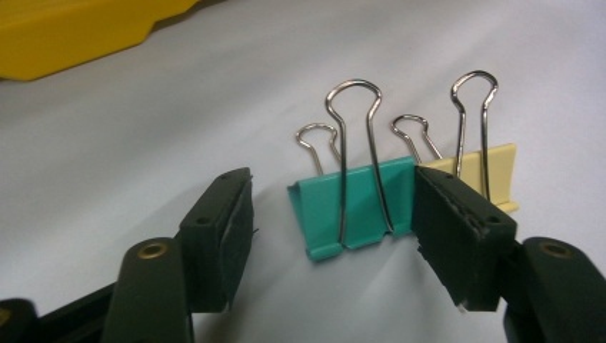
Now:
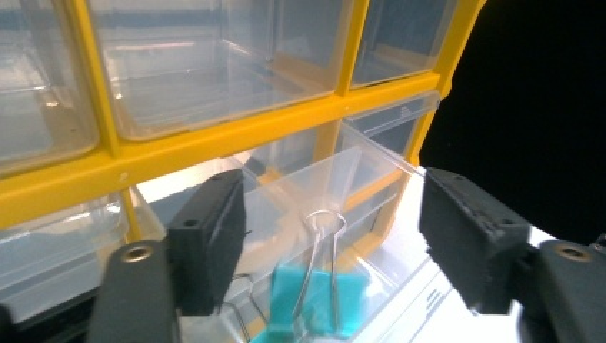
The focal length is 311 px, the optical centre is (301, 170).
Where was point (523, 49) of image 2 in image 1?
out of view
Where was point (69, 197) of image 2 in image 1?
out of view
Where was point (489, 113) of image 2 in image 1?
out of view
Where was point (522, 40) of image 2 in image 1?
out of view
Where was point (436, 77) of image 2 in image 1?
out of view
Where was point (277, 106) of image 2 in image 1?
out of view
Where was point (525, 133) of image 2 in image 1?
out of view
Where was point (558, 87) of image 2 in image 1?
out of view
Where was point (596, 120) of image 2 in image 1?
out of view
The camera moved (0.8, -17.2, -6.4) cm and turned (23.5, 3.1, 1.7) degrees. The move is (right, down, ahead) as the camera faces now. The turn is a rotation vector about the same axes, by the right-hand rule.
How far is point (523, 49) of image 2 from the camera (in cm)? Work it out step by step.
Same point in image 1: out of view, so can't triangulate
Depth by eye ≈ 67.6 cm
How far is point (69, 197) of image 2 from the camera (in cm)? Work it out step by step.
Same point in image 1: out of view, so can't triangulate
Depth by eye ≈ 9.8 cm
